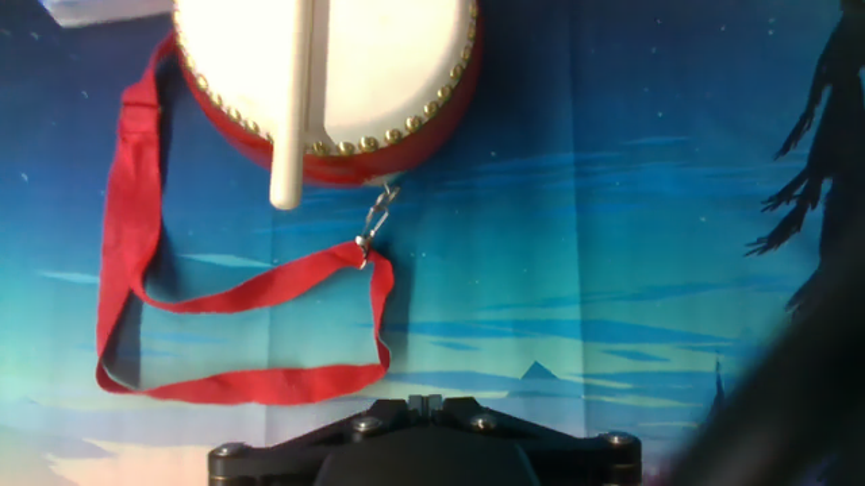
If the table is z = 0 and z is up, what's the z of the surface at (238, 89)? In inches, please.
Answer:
It's 4.4 inches up.
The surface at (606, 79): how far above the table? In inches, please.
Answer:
It's 0.0 inches up.
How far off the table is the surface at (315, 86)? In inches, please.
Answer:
It's 4.4 inches up.
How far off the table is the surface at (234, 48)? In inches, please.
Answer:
It's 4.4 inches up.
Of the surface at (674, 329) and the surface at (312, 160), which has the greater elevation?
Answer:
It's the surface at (312, 160).
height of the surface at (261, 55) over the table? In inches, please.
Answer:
It's 4.4 inches up.
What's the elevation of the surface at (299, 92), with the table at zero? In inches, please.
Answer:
It's 4.6 inches up.
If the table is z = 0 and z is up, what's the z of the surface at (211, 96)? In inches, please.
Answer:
It's 4.1 inches up.
